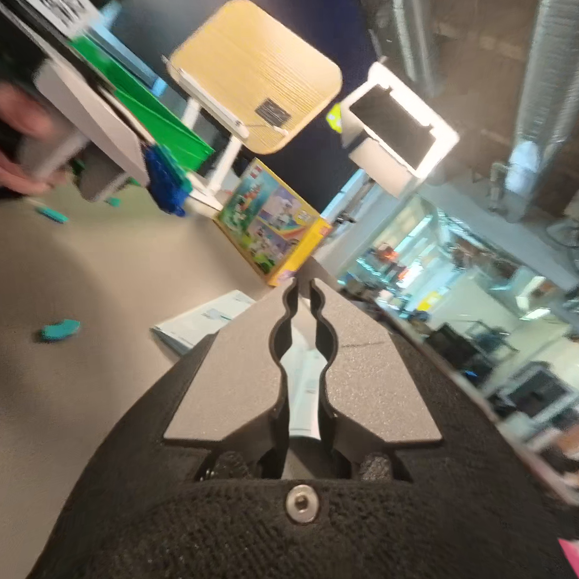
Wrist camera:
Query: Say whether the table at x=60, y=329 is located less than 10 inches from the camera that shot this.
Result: yes
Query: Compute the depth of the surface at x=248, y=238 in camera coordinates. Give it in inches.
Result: 20.6 inches
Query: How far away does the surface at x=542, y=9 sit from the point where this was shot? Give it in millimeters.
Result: 1772 millimeters
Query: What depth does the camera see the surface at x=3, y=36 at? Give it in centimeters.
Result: 14.9 centimeters
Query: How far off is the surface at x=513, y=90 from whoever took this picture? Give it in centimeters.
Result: 295.4 centimeters
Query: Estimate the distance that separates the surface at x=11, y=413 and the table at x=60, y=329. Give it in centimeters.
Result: 5.2 centimeters
